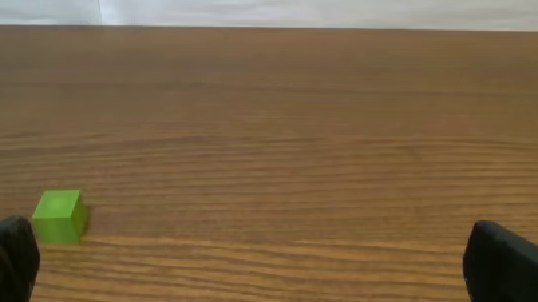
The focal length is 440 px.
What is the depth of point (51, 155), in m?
0.386
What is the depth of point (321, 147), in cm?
39.5
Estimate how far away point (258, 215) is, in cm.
32.8
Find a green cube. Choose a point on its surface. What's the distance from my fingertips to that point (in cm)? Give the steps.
Where the fingertips would meet: at (252, 238), depth ≈ 9.8 cm
Green cube: at (60, 211), depth ≈ 29.6 cm
Ahead = object depth − fingertip depth = 29.6 − 9.8 = 19.8 cm
Right of the fingertips ≈ -12.9 cm
Down from the fingertips ≈ 4.1 cm
Straight-line distance = √(ahead² + right² + down²) = √(19.8² + (-12.9)² + 4.1²) = 24.0 cm
